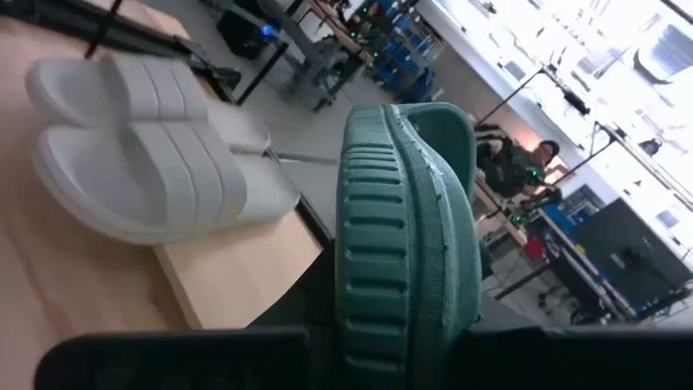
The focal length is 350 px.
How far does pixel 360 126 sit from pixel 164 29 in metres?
0.699

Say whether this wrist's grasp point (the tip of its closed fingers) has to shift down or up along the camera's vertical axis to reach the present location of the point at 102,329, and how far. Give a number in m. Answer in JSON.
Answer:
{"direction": "down", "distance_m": 0.083}

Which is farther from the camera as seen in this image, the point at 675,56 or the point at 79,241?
the point at 675,56

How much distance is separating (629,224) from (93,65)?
125.98 inches

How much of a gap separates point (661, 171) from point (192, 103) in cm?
482.4

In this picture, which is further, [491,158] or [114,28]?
[491,158]

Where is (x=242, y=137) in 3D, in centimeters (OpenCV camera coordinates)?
(-12.7, -6.8, 43.8)

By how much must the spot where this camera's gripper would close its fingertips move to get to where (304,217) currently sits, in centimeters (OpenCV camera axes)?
(-7.2, 2.0, 43.7)

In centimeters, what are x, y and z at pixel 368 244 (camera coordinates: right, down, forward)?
(0.4, 1.0, 6.6)

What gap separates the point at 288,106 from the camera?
3.470m

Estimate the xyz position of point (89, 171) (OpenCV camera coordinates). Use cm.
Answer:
(-18.5, -1.5, 25.3)

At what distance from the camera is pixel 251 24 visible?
3.322 m

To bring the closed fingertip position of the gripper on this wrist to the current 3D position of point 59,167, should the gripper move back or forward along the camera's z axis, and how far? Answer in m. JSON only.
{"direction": "forward", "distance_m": 0.126}

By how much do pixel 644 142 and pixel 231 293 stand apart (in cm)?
478.5

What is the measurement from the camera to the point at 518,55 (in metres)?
3.995

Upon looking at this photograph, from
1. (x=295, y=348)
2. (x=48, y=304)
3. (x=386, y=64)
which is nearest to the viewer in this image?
(x=295, y=348)

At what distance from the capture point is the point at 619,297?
2.535 m

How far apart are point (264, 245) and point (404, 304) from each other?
0.338m

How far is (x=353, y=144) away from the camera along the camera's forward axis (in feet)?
0.283

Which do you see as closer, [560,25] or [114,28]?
[114,28]

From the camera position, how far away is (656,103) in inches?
141.77

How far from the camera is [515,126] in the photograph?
396.8 cm

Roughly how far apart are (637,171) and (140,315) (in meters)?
4.858

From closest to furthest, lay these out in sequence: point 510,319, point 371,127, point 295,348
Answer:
1. point 295,348
2. point 510,319
3. point 371,127

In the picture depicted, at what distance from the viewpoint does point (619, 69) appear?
12.057 feet

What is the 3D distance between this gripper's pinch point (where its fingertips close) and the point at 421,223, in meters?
0.043

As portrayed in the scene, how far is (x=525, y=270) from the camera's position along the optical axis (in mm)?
3061
